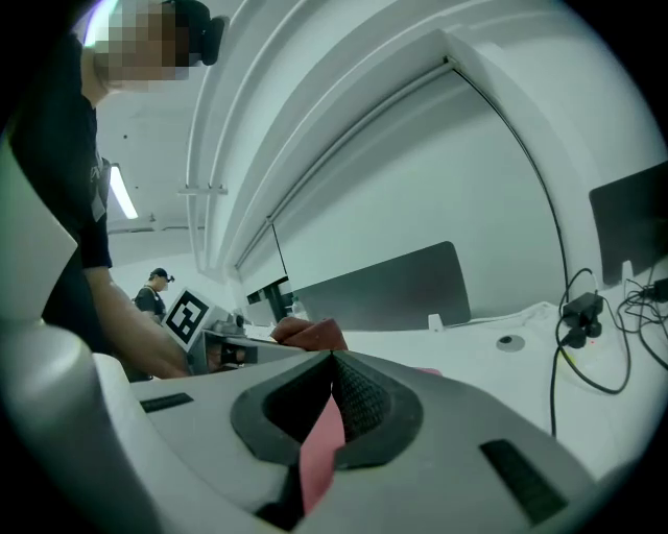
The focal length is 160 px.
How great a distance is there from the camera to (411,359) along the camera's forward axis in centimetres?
34.2

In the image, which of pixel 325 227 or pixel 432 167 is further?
pixel 325 227

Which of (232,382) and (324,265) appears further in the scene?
(324,265)

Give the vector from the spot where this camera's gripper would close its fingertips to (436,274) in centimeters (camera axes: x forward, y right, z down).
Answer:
(28.8, 29.2, -3.7)

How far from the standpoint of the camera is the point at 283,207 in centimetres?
131.7

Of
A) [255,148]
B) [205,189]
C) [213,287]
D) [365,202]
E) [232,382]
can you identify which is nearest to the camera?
[232,382]

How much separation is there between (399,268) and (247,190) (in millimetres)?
1463

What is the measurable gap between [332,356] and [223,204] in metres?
2.12

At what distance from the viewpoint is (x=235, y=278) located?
2685 mm

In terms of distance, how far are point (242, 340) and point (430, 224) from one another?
740mm

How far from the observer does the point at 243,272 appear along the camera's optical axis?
8.152 ft

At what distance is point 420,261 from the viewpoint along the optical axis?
0.42 metres

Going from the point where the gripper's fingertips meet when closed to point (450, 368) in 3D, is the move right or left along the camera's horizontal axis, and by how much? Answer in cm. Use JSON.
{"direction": "right", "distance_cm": 24.8}

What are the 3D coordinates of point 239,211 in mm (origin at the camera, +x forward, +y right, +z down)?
(1504, -1020, -626)

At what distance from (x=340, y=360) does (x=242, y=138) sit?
166.0 centimetres

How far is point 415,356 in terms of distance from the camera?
34.7 cm

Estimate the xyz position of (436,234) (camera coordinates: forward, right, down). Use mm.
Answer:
(597, 437, -149)

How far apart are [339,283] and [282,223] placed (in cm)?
101.3

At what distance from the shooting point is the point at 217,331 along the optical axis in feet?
0.52

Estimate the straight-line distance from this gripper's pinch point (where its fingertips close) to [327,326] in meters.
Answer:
0.09

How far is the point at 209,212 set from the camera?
1.35 metres

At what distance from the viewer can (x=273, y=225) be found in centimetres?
149.6

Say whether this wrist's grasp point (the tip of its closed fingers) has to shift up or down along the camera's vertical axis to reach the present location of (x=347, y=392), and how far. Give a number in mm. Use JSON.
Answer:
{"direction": "down", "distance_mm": 23}

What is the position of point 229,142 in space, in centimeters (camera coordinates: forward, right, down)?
(75.5, -68.7, -83.1)

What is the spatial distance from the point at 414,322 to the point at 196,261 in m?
3.35

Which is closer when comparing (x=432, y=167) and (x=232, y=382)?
(x=232, y=382)

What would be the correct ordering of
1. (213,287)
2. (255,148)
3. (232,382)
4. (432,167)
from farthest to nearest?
1. (213,287)
2. (255,148)
3. (432,167)
4. (232,382)
